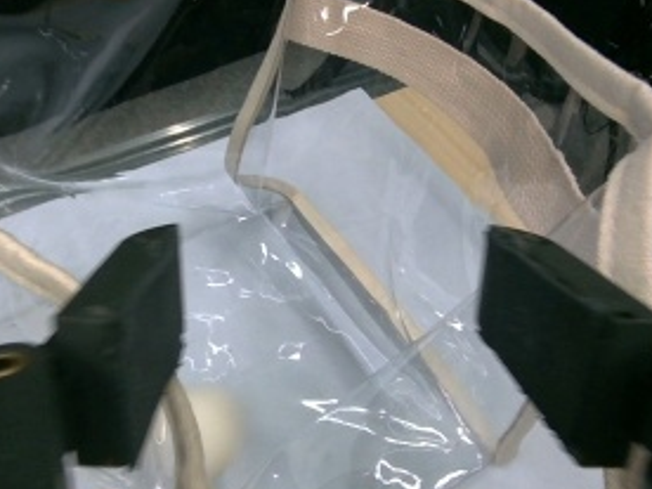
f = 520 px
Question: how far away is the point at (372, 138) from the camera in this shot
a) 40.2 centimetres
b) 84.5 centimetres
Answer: a)

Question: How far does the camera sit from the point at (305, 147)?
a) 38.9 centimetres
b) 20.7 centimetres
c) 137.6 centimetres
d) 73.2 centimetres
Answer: a)

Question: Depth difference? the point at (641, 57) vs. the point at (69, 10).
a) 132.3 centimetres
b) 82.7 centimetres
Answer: a)

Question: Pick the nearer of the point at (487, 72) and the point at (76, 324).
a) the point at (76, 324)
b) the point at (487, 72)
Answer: a)

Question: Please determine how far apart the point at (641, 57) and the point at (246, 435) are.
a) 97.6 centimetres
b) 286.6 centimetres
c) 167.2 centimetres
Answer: c)

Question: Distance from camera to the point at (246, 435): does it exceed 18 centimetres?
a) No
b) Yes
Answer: b)

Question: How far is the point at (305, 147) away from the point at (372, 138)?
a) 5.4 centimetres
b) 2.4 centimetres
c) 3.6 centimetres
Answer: a)

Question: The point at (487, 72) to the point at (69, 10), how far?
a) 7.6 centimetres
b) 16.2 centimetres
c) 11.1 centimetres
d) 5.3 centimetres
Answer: b)

